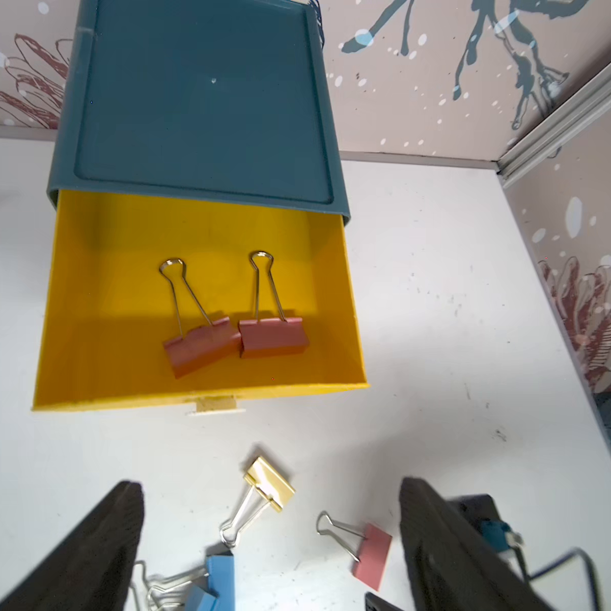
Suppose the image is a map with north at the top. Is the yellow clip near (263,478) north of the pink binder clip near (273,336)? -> no
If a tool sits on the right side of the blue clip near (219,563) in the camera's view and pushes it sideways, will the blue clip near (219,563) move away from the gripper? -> yes
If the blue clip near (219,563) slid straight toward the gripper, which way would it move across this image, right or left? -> right
